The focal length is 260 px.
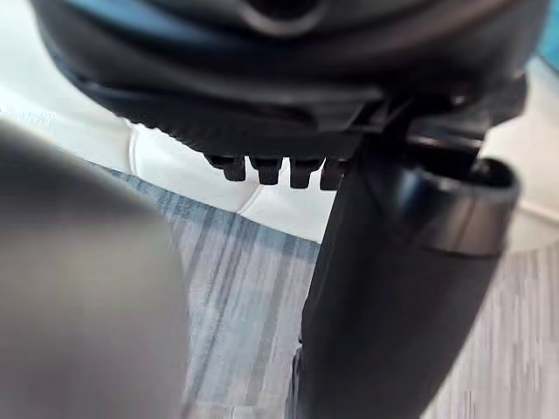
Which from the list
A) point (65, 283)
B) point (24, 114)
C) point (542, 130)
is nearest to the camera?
point (65, 283)

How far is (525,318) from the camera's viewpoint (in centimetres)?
95.7

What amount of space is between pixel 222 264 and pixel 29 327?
45.9cm

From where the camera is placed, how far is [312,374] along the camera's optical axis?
0.208 ft

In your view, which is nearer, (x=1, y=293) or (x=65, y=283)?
(x=1, y=293)

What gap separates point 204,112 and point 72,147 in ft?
1.016

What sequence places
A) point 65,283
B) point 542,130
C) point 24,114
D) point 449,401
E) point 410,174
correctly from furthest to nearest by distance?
point 449,401 → point 542,130 → point 24,114 → point 65,283 → point 410,174

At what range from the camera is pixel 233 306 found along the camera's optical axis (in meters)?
0.576

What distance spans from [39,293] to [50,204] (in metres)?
0.059

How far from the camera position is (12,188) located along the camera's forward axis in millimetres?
146

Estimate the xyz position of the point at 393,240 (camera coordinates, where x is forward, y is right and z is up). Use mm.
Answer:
(47, 19, -3)

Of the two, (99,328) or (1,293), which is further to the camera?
(99,328)

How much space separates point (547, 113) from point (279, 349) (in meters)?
0.609

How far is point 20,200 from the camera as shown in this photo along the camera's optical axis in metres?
0.143

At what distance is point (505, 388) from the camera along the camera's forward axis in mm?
847

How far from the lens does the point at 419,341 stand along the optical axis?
5.2 cm

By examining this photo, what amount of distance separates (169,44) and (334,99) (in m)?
0.025

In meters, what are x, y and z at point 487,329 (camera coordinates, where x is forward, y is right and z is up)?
(0.867, 0.662, -0.353)

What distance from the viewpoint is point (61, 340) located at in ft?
0.480

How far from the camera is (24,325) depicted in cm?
12.6

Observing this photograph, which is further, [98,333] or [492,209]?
[98,333]

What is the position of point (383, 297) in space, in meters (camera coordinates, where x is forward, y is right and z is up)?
(0.050, 0.018, -0.014)

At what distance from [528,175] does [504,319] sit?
869 mm
